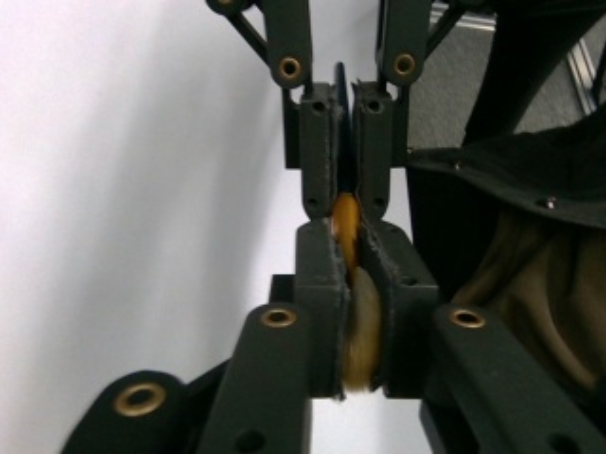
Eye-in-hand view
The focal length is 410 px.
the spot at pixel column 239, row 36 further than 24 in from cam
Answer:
no
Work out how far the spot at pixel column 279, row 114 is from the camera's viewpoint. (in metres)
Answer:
about 0.261 m
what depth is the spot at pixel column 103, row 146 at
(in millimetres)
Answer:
about 239 mm
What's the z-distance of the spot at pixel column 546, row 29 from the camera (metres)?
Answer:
about 0.325 m
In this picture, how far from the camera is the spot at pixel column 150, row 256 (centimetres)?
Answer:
about 21.6 cm
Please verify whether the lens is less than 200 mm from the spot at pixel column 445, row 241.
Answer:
no
